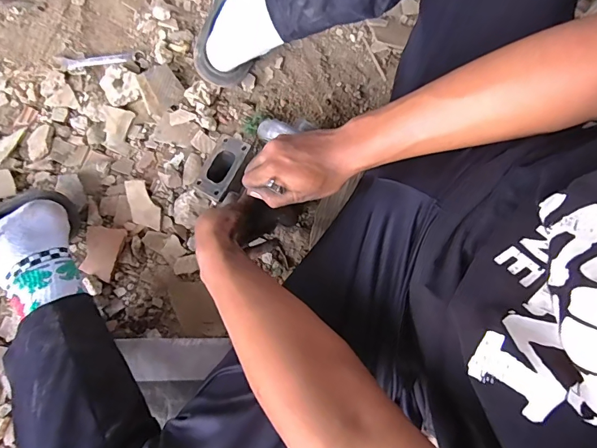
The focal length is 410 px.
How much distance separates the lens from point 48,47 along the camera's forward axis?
0.738 meters

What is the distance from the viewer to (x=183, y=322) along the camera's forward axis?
607mm

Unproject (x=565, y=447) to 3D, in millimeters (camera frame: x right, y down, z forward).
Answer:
(120, 101, 186)

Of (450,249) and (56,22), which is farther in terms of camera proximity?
(56,22)

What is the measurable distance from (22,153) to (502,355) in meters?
0.765

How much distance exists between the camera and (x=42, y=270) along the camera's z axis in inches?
20.45

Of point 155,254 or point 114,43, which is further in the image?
point 114,43

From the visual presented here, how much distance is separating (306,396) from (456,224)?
0.179 metres

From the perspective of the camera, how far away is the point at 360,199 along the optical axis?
1.475ft

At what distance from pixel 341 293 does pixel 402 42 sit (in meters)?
0.485

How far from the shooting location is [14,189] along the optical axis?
26.24 inches

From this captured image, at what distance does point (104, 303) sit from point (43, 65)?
1.474 feet

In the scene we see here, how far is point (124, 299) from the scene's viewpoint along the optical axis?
622 mm

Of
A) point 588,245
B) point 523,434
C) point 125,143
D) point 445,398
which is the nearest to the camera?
point 523,434

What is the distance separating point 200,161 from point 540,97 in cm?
48.9

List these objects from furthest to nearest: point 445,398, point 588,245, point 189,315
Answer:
point 189,315 > point 445,398 > point 588,245

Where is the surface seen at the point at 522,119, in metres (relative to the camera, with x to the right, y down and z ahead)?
(0.192, -0.090, 0.353)

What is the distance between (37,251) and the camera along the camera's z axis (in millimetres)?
528

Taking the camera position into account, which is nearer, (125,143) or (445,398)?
(445,398)

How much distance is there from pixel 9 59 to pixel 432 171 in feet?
2.514

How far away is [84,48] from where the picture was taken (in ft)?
2.435

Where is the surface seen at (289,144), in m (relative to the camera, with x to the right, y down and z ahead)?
(-0.010, -0.087, 0.451)

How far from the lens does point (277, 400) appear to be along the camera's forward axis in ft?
1.001
